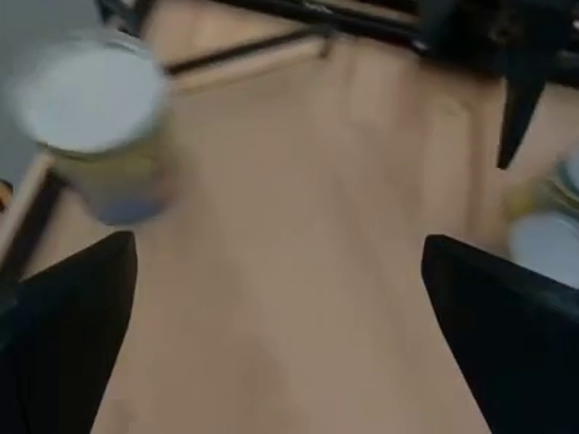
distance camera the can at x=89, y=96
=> About 210 millimetres.
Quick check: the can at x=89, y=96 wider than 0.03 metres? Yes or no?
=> Yes.
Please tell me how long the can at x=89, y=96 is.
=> About 101 millimetres.
